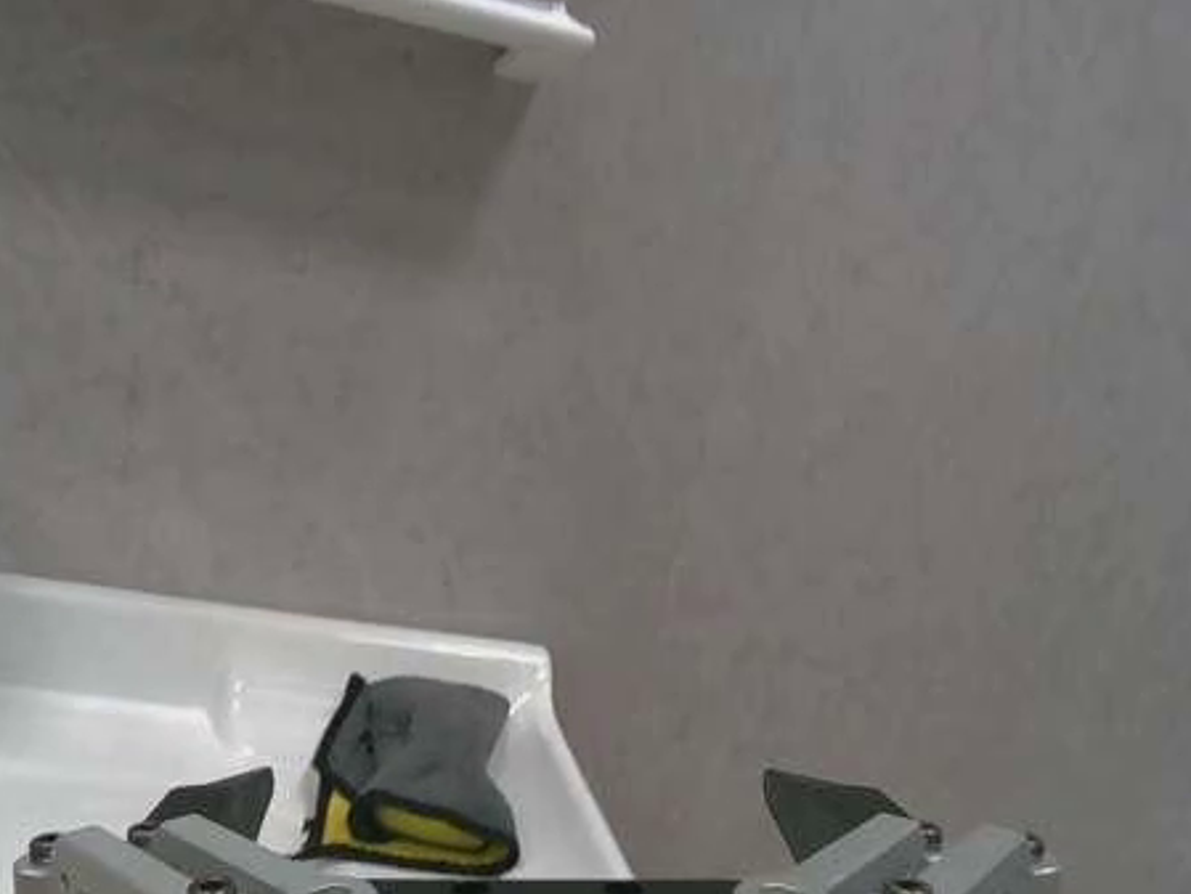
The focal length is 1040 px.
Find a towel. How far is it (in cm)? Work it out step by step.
Location: (420, 770)
Opposite edges: (314, 761), (498, 782)
Size in pixels = √((498 − 314)² + (782 − 761)²) = 185 px
Physical size ≈ 10.9 cm
Depth = focal length × physical size ÷ size in pixels = 1040 × 10.9 ÷ 185 = 61.3 cm
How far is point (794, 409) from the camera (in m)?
0.699
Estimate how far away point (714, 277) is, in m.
0.664
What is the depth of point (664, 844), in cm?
79.5
